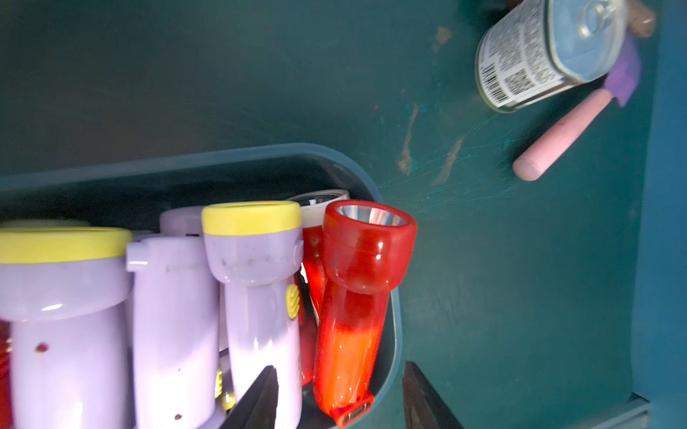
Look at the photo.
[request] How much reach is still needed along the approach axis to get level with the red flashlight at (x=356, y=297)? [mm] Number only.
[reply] 27
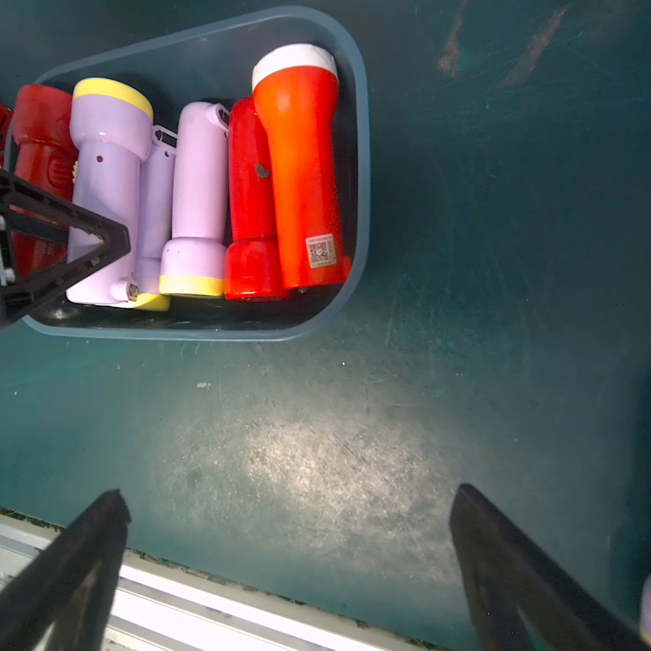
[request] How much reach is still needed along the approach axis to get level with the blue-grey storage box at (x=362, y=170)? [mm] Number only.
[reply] 125
